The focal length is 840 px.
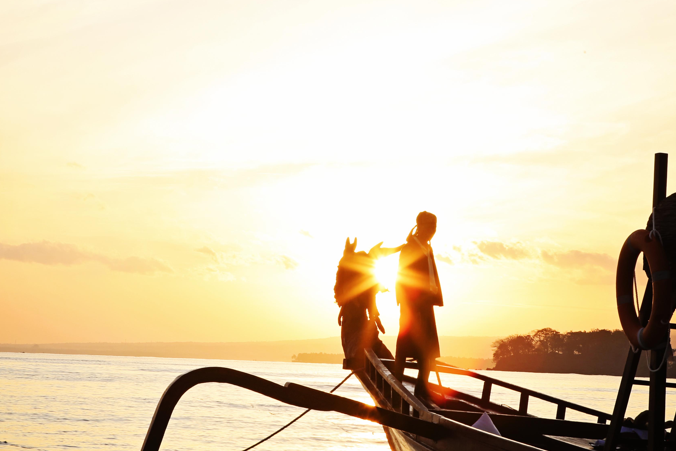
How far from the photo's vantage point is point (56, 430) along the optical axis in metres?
32.4

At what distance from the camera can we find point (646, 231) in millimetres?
7588

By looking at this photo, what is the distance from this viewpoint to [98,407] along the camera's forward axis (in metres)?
48.3

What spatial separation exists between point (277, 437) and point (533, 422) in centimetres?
2508

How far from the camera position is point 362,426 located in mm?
47251

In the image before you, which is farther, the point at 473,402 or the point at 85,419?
the point at 85,419

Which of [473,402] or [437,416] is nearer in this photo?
[437,416]

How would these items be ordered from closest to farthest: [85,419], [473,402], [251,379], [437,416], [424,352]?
[251,379]
[437,416]
[424,352]
[473,402]
[85,419]

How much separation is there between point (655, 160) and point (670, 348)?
5.54ft

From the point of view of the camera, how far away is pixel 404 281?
11.7m

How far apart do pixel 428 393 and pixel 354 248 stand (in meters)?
2.57

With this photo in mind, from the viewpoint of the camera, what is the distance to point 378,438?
38.3 meters

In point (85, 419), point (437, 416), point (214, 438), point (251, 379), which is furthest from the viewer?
point (85, 419)

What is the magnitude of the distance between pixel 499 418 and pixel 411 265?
7.95 ft

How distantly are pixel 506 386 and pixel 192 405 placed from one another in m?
40.6

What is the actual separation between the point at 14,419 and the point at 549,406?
178ft

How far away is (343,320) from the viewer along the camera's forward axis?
13860 mm

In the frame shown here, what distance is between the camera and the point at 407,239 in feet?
38.0

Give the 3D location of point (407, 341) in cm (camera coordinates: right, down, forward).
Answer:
(100, 168, 1234)

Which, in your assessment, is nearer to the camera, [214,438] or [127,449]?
[127,449]

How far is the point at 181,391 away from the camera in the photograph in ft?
23.6

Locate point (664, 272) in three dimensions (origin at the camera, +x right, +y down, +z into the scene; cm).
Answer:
(278, 39, 739)

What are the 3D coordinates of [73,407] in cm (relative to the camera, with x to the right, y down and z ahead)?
(-1490, 1025, 4699)
